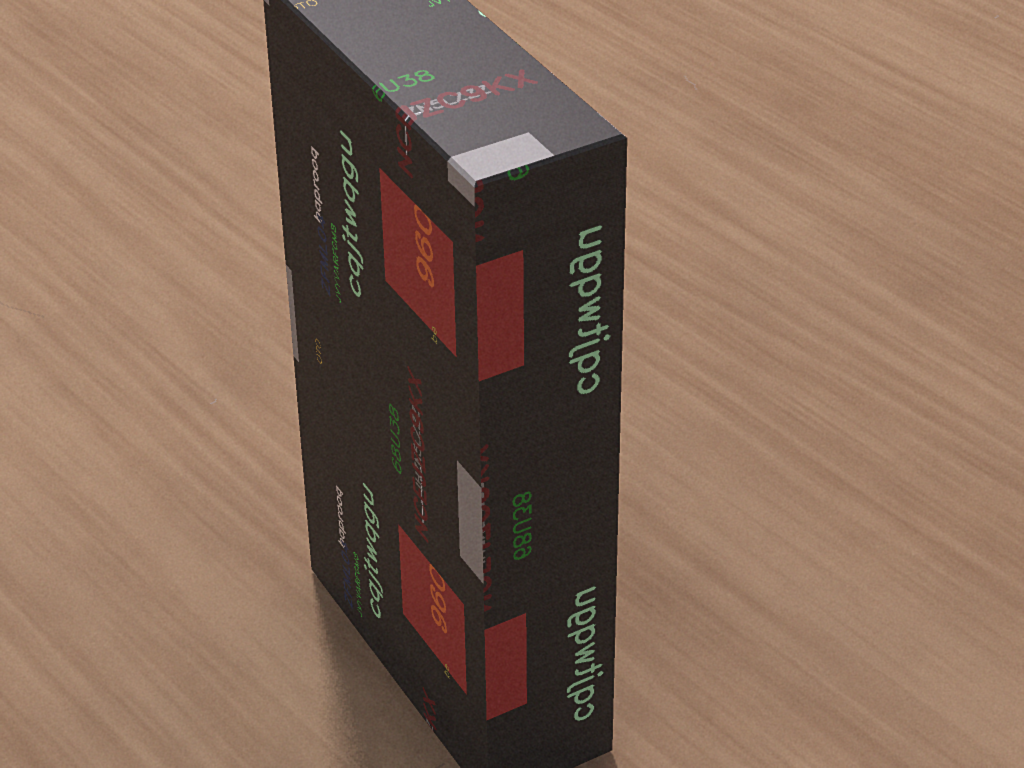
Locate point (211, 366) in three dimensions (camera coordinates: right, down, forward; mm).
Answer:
(-90, -5, 701)

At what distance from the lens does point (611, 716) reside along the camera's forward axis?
0.57 m

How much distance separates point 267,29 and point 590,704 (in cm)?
17.7

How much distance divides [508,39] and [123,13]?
1.336 feet

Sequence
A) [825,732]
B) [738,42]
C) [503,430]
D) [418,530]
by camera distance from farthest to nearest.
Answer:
[738,42] → [825,732] → [418,530] → [503,430]

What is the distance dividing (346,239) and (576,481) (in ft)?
0.25

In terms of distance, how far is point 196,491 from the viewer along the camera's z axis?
65.6 cm

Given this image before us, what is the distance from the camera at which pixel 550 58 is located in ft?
2.76

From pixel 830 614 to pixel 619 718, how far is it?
68 mm

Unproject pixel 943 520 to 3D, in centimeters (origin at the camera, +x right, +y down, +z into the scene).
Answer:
(11.9, 3.8, 64.3)

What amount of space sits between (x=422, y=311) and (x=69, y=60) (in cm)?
38.8

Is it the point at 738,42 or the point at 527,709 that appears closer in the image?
the point at 527,709

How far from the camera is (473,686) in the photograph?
54.5 centimetres

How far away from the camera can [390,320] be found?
0.52 meters

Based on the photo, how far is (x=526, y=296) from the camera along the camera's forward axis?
47.6 cm

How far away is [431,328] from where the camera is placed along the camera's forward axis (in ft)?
1.63

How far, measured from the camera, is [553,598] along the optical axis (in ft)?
1.75

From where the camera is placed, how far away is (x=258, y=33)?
2.818 feet

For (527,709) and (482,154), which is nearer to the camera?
(482,154)

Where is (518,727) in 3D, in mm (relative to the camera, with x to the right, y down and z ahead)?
(2, 81, 552)

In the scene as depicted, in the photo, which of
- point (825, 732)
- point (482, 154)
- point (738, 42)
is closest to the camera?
point (482, 154)

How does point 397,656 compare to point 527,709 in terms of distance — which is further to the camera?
point 397,656

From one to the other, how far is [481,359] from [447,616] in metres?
0.09
